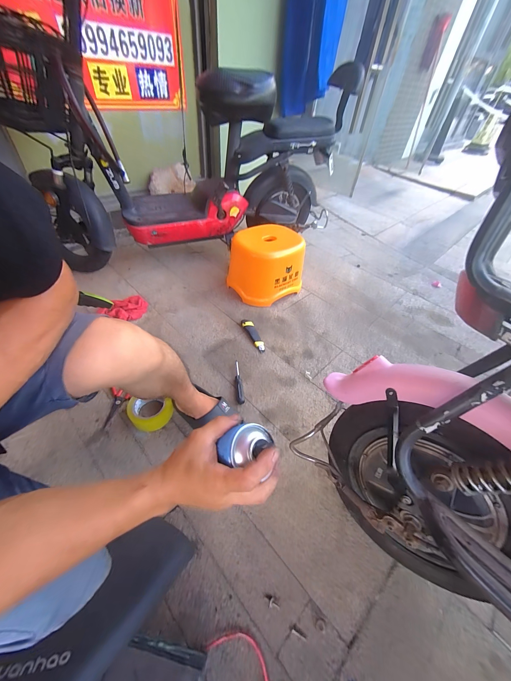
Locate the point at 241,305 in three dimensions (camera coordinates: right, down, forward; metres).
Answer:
(-0.056, -0.147, 1.058)

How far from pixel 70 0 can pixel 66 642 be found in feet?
4.48

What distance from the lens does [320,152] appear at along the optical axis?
118.6 centimetres

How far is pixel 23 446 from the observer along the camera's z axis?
63.5 cm

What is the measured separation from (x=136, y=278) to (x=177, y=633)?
1.11m

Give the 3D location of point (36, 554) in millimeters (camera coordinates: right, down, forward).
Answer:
(-197, 192, 234)

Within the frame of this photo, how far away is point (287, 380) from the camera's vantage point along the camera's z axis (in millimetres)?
829

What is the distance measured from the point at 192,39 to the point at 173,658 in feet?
6.46

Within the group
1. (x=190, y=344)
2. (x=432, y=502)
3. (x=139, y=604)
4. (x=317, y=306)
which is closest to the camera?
(x=432, y=502)

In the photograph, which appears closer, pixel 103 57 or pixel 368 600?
pixel 368 600

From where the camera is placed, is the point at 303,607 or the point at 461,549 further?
the point at 303,607

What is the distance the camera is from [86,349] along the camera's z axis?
0.31 metres

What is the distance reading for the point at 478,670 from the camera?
0.45m

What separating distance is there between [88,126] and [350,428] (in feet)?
3.68

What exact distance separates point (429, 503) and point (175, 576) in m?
0.44

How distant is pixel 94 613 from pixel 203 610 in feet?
0.61

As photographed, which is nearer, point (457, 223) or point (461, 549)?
point (461, 549)

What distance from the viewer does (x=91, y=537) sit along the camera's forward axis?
0.842 feet

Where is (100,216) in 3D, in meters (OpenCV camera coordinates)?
(-0.583, -0.469, 0.950)

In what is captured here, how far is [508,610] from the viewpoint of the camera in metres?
0.28

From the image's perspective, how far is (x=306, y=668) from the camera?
434 mm

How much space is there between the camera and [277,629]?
45.8 centimetres

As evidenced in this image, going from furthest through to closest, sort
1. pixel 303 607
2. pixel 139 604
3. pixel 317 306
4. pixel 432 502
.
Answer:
pixel 317 306
pixel 303 607
pixel 139 604
pixel 432 502
